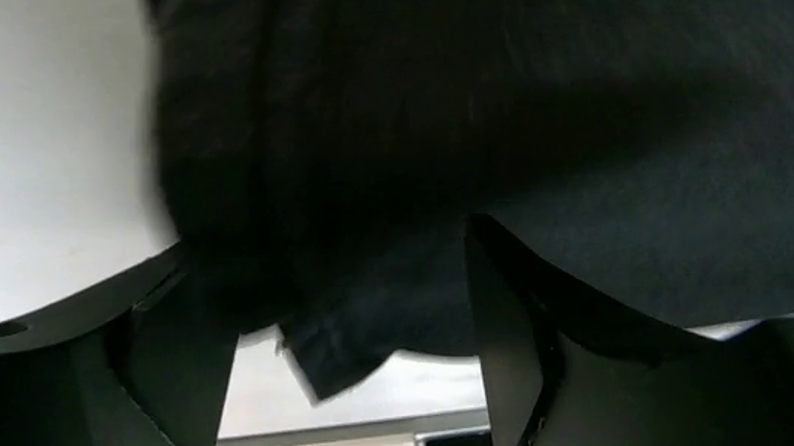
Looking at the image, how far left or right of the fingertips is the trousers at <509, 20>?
Right by 3 cm.

